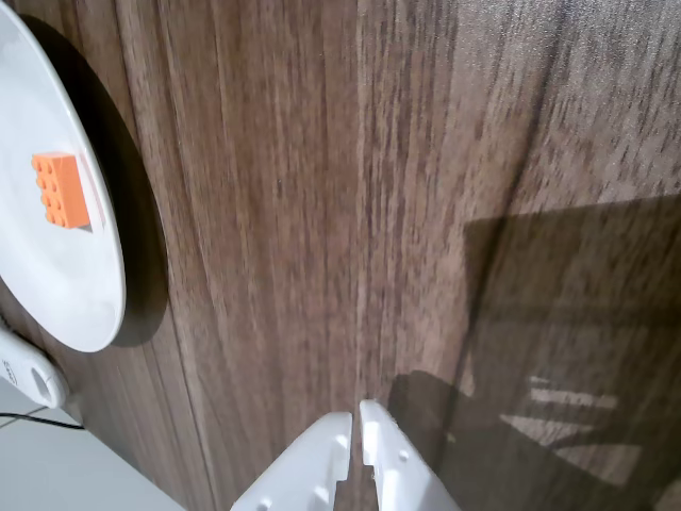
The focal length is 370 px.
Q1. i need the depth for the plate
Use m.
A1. 0.199 metres

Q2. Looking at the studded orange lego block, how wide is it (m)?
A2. 0.016 metres

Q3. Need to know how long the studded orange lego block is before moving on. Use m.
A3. 0.030 metres

